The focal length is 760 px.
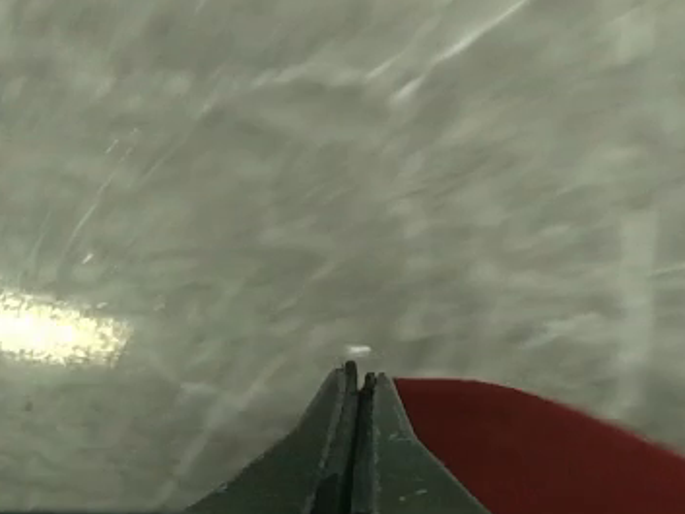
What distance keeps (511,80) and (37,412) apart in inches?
10.09

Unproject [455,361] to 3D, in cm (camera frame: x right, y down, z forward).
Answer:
(5.1, 4.7, 33.7)

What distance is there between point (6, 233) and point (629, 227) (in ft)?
0.94

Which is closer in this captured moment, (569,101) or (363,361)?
(363,361)

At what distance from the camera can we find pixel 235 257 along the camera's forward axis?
314 millimetres

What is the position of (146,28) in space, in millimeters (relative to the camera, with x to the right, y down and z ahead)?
(-78, -92, 317)

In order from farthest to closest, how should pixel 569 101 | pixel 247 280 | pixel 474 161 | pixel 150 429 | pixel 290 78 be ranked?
pixel 569 101 > pixel 474 161 > pixel 290 78 > pixel 247 280 > pixel 150 429

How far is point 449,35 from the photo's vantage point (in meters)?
0.36

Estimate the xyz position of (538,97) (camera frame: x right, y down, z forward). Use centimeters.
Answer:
(9.7, -7.8, 37.4)

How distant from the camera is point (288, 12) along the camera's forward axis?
0.34 metres

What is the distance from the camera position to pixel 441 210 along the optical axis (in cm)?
34.7

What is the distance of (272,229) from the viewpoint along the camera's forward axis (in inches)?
12.61

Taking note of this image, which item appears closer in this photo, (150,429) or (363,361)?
(150,429)

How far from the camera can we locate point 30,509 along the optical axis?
0.28m

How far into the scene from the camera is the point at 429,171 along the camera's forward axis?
0.35 metres

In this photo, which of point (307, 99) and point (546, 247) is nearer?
point (307, 99)

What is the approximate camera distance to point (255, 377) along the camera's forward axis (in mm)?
308

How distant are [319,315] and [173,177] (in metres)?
0.08

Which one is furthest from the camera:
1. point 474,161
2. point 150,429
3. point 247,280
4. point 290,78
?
point 474,161

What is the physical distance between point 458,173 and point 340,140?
5.9 cm

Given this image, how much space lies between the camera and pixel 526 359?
349 millimetres

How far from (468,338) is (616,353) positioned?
0.08 metres

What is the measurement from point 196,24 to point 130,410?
159mm
